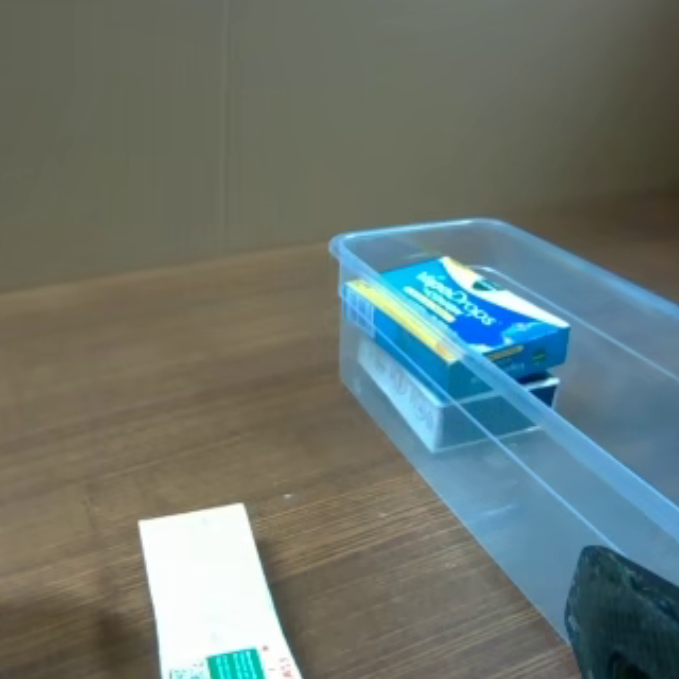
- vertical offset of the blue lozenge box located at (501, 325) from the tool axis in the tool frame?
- It's 88 millimetres down.
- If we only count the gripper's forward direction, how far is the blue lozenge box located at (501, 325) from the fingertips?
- 272 millimetres or so.
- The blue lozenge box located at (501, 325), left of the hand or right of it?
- My answer: right.
